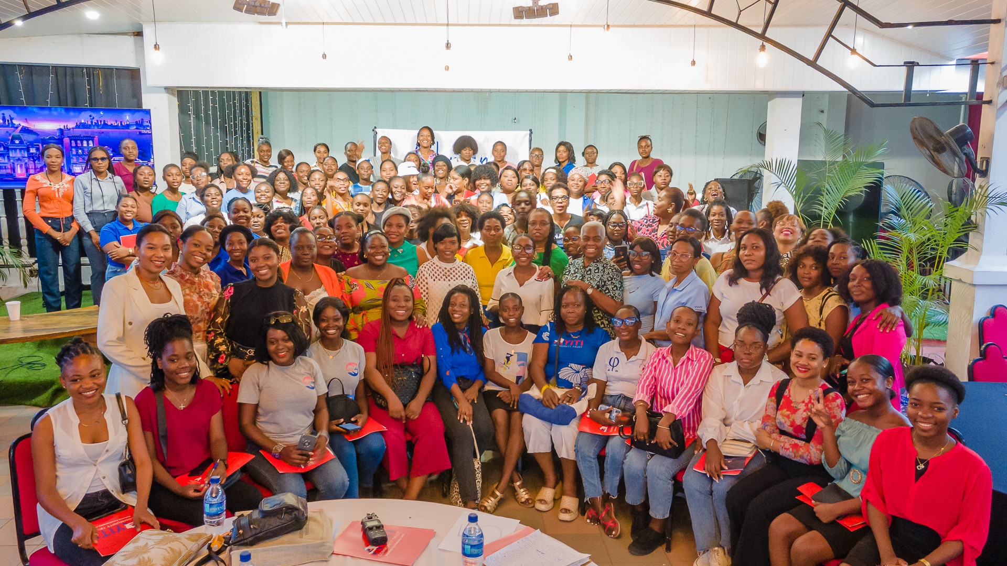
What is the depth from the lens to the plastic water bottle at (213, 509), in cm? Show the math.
Edge pixels: (214, 475), (214, 535)
Actual size across the view ~ 23.5 cm
Apparent size = 535 - 475 = 60 px
Focal length ~ 650 px
Distance = focal length * actual size / apparent size = 650 * 23.5 / 60 = 254.6 cm
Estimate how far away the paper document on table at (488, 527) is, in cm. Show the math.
Edge pixels: (438, 545), (519, 521)
Actual size across the view ~ 32.6 cm
Apparent size = sqrt((519 - 438)**2 + (545 - 521)**2) = 84 px
Distance = focal length * actual size / apparent size = 650 * 32.6 / 84 = 252.3 cm
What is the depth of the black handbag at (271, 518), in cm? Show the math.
Edge pixels: (227, 541), (307, 513)
Actual size across the view ~ 29.8 cm
Apparent size = sqrt((307 - 227)**2 + (541 - 513)**2) = 85 px
Distance = focal length * actual size / apparent size = 650 * 29.8 / 85 = 227.9 cm
